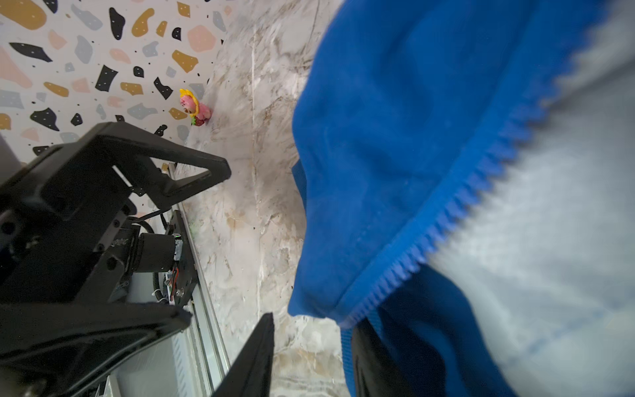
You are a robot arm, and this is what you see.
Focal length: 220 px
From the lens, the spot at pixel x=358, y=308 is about 75 mm away.
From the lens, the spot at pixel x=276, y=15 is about 345 mm away.
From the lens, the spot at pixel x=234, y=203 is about 319 mm away.
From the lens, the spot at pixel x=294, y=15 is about 307 mm away.
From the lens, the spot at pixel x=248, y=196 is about 295 mm away.
